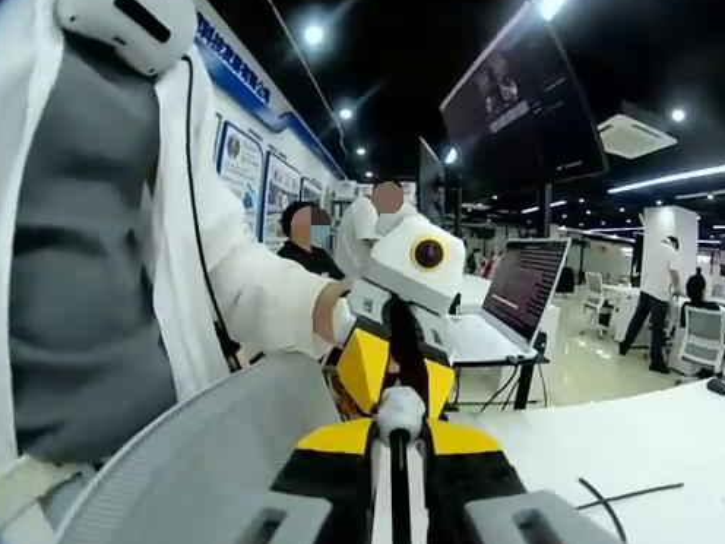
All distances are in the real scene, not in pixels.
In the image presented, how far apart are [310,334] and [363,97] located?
11.649 ft

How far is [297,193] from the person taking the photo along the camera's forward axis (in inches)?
132.11

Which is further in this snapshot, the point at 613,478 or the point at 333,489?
the point at 613,478

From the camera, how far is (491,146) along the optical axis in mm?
688

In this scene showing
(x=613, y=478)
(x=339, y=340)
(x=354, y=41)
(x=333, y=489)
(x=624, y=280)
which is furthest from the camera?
(x=624, y=280)

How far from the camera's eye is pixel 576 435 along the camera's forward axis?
0.439 metres

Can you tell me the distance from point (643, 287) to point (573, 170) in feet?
10.791

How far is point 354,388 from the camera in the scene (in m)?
0.145

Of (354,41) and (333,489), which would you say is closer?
(333,489)

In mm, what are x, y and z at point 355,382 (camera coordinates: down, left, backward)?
(54, 4, -146)

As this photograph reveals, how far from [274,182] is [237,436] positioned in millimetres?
2848

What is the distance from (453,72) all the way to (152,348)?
3.148m

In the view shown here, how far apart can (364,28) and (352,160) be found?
2822 millimetres

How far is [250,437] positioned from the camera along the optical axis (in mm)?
241

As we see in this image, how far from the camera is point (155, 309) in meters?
0.222

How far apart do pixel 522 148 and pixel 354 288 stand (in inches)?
22.27

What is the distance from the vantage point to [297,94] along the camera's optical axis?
297.5 centimetres

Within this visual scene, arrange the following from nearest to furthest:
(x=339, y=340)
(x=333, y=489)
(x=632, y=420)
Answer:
(x=333, y=489) → (x=339, y=340) → (x=632, y=420)

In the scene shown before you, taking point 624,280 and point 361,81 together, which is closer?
point 361,81

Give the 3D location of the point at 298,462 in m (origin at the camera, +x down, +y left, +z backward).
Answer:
(0.052, 0.019, -0.072)

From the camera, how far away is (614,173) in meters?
3.463

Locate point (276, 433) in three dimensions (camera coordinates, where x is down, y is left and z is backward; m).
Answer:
(0.161, 0.091, -0.274)

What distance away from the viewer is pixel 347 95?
124.73 inches
